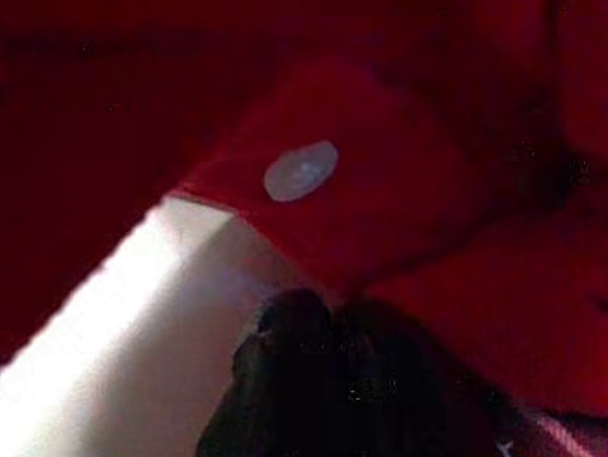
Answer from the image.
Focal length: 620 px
Prompt: Which would the camera see as farther away: the point at (228, 426) or the point at (300, 261)?
A) the point at (228, 426)
B) the point at (300, 261)
Response: B) the point at (300, 261)

Prompt: Could you check if the point at (400, 201) is closer to the camera than 2 in?
A) Yes
B) No
Response: B) No

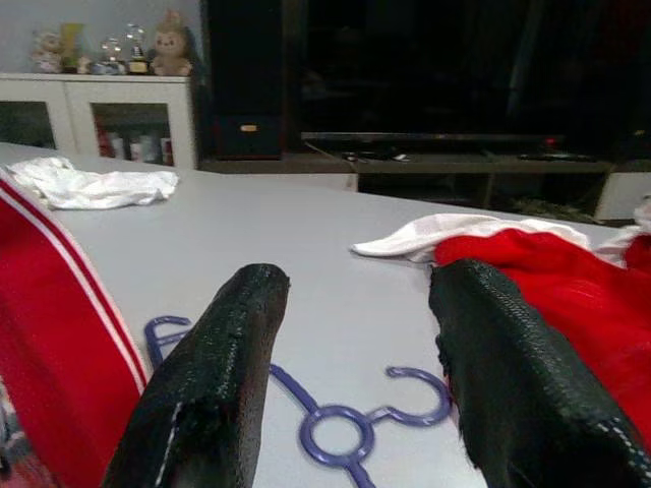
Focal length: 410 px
Prompt: Which would the camera see as farther away: the striped red garment at (61, 346) or the point at (540, 385)?
A) the point at (540, 385)
B) the striped red garment at (61, 346)
Response: B) the striped red garment at (61, 346)

Prompt: Could you check if the point at (41, 363) is closer to the camera than 3.7 in?
A) No
B) Yes
Response: A) No

